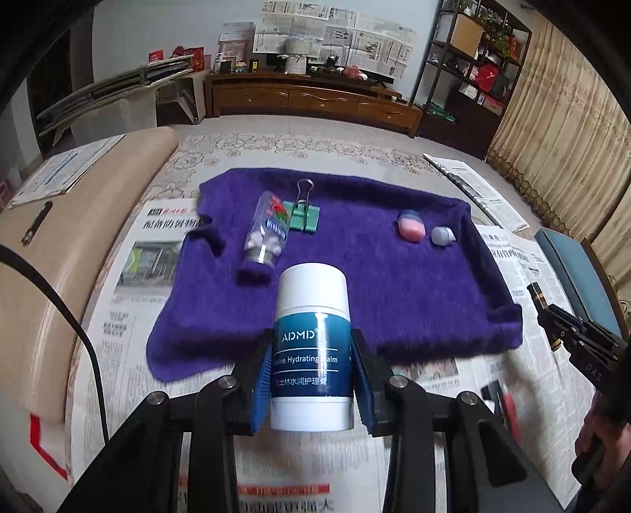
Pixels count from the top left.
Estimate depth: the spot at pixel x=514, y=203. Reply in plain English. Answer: Seen from the camera, the spot at pixel x=514, y=203 lies at a depth of 1.57m.
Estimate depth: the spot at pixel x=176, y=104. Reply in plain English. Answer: Seen from the camera, the spot at pixel x=176, y=104 lies at a depth of 1.36m.
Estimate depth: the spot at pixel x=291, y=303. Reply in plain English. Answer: Seen from the camera, the spot at pixel x=291, y=303 lies at a depth of 0.10m.
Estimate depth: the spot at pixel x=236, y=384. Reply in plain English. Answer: Seen from the camera, the spot at pixel x=236, y=384 lies at a depth of 0.07m.
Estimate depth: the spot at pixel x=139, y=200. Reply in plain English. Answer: Seen from the camera, the spot at pixel x=139, y=200 lies at a depth of 0.27m.
